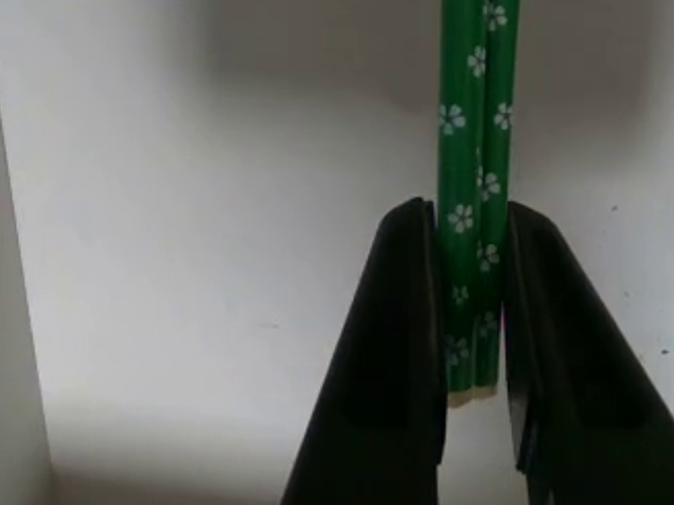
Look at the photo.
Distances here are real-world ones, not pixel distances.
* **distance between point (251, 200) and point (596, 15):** 86 millimetres.
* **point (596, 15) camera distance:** 129 millimetres.
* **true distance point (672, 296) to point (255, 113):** 106 millimetres.
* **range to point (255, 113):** 150 millimetres.
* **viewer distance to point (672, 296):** 153 millimetres.
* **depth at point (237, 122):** 152 millimetres.
